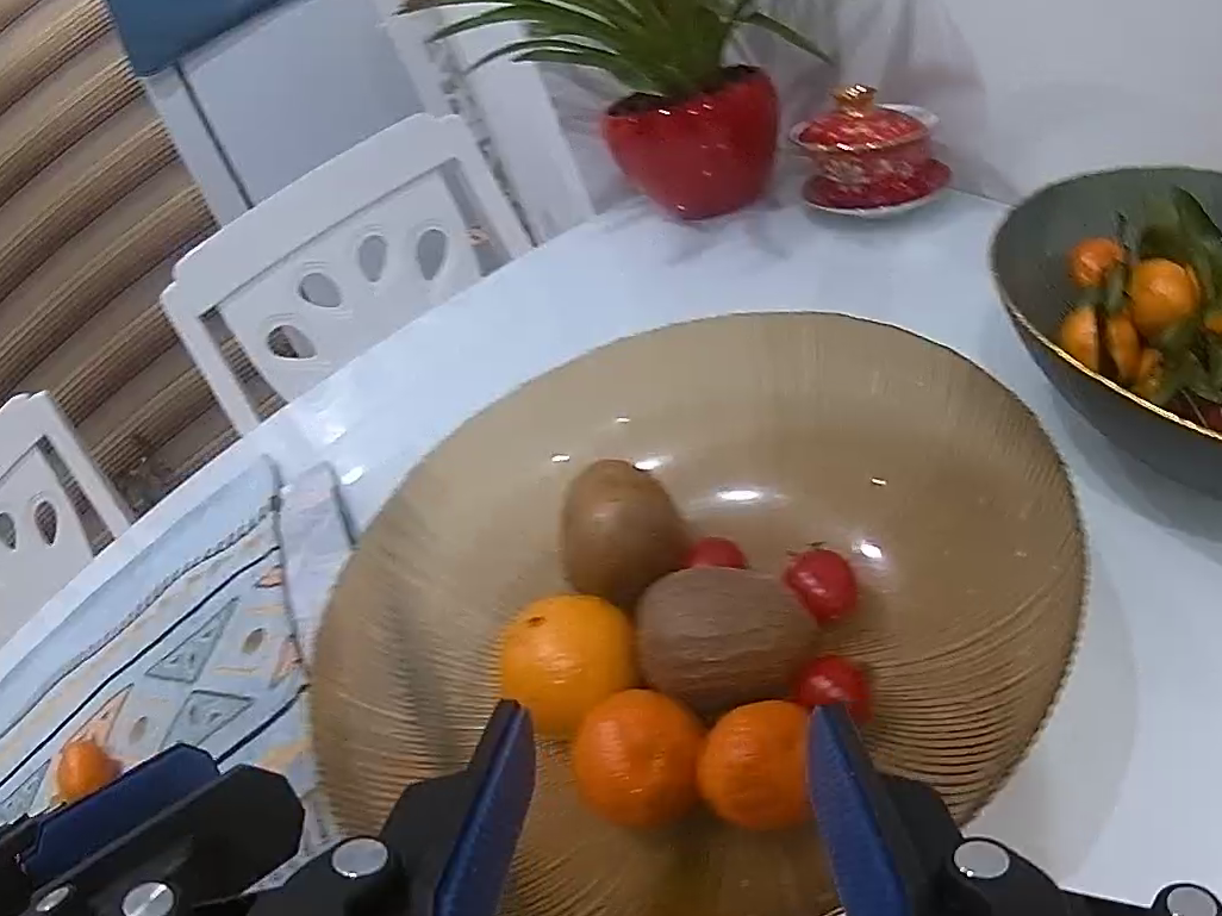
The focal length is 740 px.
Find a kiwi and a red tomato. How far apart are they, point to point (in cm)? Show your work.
Kiwi: at (721, 635), depth ≈ 24.3 cm
Red tomato: at (833, 678), depth ≈ 23.6 cm
Gap in the image plane ≈ 3.9 cm
Depth gap = 24.3 - 23.6 = 0.7 cm
Straight-line distance = √(gap in the image plane² + depth gap²) = √(3.9² + 0.7²) = 4.0 cm
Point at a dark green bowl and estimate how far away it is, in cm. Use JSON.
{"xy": [1078, 205], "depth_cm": 33.4}
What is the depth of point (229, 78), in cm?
82.5
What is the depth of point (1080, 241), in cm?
33.7
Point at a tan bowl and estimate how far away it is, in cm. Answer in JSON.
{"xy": [786, 431], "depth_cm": 32.4}
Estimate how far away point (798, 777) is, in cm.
20.9
